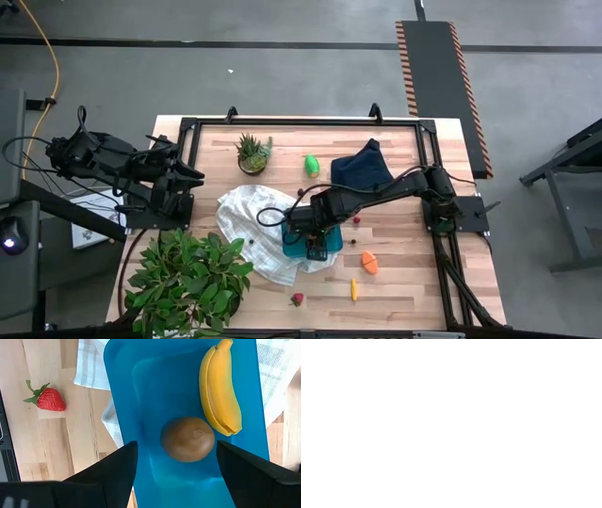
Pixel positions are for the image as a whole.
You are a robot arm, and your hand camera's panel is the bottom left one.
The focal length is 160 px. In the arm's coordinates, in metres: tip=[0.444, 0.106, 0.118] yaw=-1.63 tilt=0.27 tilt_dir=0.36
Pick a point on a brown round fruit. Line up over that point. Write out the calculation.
Brown round fruit: at (188, 439)
Where the gripper would land: (180, 434)
Offset right in the picture: about 0.007 m
Offset up in the picture: about -0.005 m
Picture right, in the arm's axes = (cos(yaw), sin(yaw)) = (cos(-1.63), sin(-1.63)) = (-0.059, -0.998)
Picture up, in the arm's axes = (-sin(yaw), cos(yaw)) = (0.998, -0.059)
Move = offset right * picture right + offset up * picture up = 0.007 * (-0.059, -0.998) + (-0.005) * (0.998, -0.059) = (-0.005, -0.007) m
Target = tip + move = (0.444, 0.106) + (-0.005, -0.007) = (0.439, 0.099) m
Distance to move = sqrt((-0.005)^2 + (-0.007)^2) = 0.009 m
Lined up already (within 0.02 m)? 0.009 < 0.02, so yes
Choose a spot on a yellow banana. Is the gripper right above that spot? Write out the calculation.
Yellow banana: at (221, 389)
Where the gripper would land: (180, 434)
Offset right in the picture: about 0.040 m
Offset up in the picture: about 0.043 m
Picture right, in the arm's axes = (cos(yaw), sin(yaw)) = (cos(-1.63), sin(-1.63)) = (-0.059, -0.998)
Picture up, in the arm's axes = (-sin(yaw), cos(yaw)) = (0.998, -0.059)
Move = offset right * picture right + offset up * picture up = 0.040 * (-0.059, -0.998) + 0.043 * (0.998, -0.059) = (0.041, -0.042) m
Target = tip + move = (0.444, 0.106) + (0.041, -0.042) = (0.485, 0.064) m
Distance to move = sqrt(0.041^2 + (-0.042)^2) = 0.059 m
Lined up (within 0.02 m)? 0.059 >= 0.02, so no
